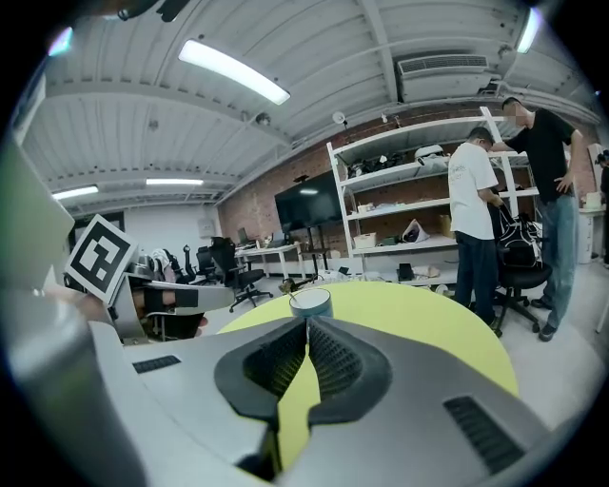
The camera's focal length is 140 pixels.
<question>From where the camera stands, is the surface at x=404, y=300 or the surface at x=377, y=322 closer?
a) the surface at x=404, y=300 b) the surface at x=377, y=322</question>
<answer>b</answer>
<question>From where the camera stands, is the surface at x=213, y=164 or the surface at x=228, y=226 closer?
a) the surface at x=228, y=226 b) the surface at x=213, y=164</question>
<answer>b</answer>
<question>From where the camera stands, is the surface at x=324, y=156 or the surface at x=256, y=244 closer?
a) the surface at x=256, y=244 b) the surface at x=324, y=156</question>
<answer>b</answer>
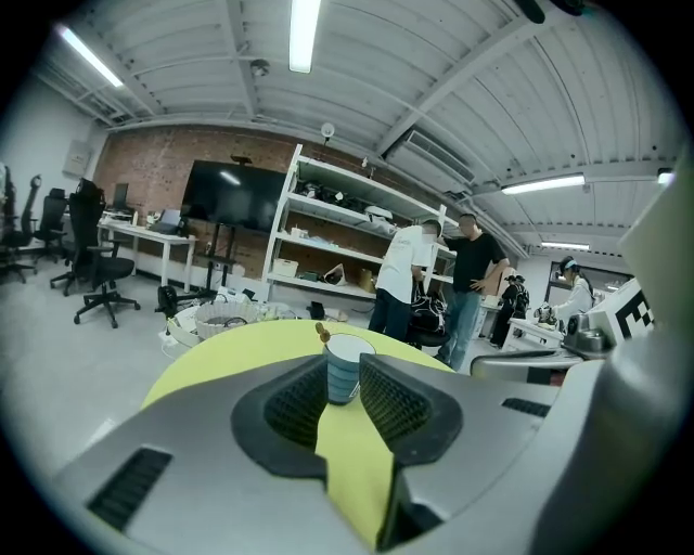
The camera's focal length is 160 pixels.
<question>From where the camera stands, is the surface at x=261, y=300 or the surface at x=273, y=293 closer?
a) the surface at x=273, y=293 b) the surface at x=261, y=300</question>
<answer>b</answer>
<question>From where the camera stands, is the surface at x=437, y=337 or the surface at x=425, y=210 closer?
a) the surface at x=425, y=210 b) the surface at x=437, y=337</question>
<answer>b</answer>
